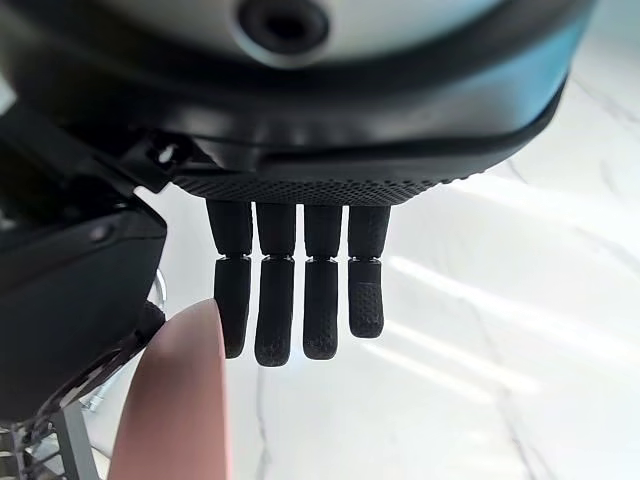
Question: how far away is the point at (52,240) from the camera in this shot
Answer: about 6.5 cm

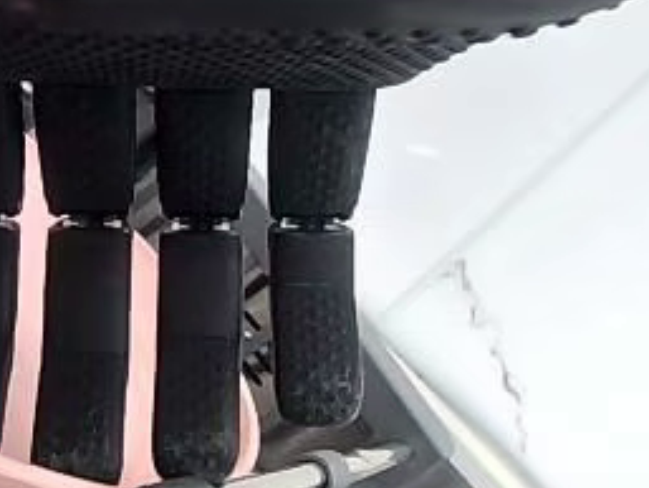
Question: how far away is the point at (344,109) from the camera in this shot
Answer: about 12.3 cm

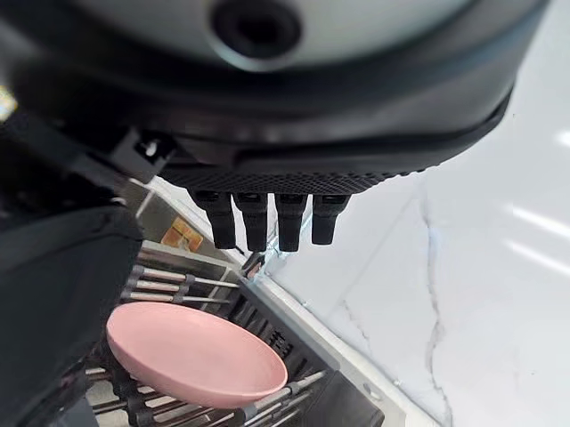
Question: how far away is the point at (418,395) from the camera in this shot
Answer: about 45.2 cm

